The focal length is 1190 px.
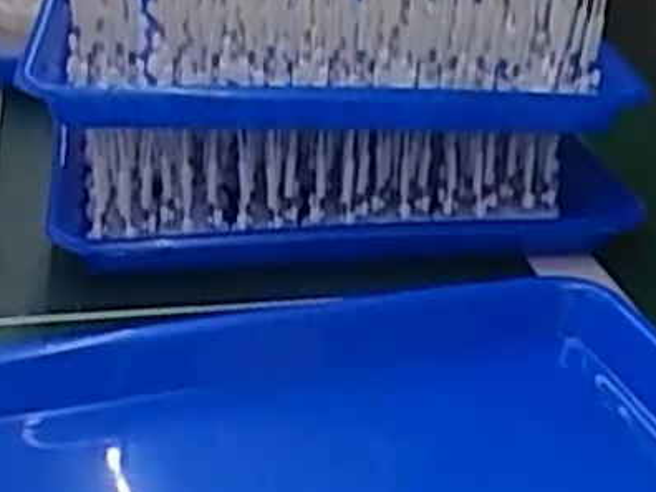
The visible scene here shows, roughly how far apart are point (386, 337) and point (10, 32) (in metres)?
0.354

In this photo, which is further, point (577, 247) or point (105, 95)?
point (577, 247)

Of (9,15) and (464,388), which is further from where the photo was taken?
(9,15)

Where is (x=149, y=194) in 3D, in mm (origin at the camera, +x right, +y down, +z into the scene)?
(-97, -28, 652)

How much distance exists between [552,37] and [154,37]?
232 millimetres

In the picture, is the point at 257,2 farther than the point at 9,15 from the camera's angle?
No

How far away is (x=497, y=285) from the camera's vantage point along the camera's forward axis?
0.584m

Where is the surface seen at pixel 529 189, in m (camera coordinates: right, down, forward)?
(0.119, -0.033, 0.704)

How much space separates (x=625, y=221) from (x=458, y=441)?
0.154 meters

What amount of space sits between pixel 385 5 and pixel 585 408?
0.253 m

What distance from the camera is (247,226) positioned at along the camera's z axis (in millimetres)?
638

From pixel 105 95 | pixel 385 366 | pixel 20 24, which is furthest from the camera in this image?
pixel 20 24

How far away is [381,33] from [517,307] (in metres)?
0.186

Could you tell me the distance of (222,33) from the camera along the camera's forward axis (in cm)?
64.4

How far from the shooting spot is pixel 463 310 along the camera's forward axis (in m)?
0.603

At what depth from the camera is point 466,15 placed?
639 millimetres

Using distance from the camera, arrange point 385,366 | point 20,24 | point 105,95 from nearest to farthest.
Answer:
point 105,95 < point 385,366 < point 20,24

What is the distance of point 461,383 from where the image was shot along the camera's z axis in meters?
0.638

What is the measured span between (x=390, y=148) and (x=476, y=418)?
155 mm

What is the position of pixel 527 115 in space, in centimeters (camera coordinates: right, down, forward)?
(10.3, -6.7, 61.1)

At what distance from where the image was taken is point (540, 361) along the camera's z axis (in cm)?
61.0

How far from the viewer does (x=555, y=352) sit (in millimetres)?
601

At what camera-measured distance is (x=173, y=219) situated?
2.135 feet
